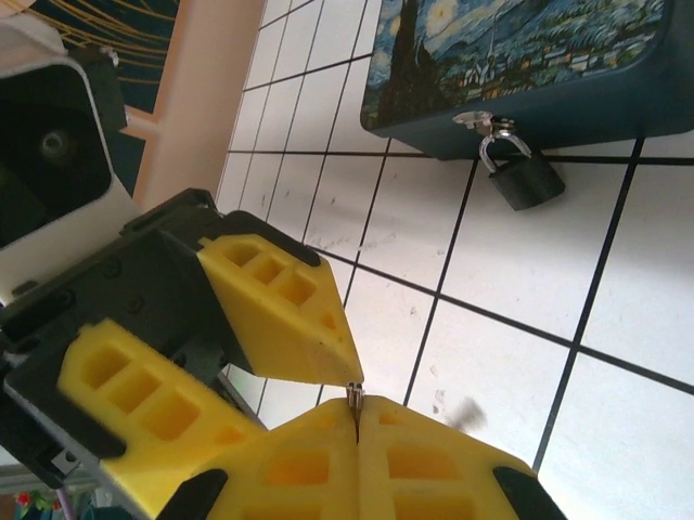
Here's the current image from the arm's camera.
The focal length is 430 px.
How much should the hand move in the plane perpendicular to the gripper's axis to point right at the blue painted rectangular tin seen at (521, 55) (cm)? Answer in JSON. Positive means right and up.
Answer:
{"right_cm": 7.6, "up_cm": 7.1}
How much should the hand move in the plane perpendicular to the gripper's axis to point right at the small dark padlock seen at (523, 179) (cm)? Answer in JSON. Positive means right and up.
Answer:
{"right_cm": 9.6, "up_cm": 0.9}
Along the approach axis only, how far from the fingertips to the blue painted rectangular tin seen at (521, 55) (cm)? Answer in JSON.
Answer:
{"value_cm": 14.6}
